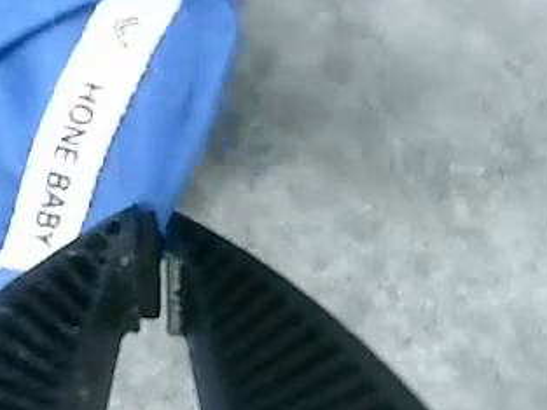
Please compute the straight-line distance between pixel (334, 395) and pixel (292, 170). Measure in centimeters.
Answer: 7.6 centimeters.
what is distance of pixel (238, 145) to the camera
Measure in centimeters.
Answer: 16.1 centimeters.
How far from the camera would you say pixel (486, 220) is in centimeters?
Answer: 17.3 centimeters.
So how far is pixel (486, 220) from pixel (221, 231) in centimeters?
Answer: 5.6 centimeters.
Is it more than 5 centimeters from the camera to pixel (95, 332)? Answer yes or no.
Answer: Yes.
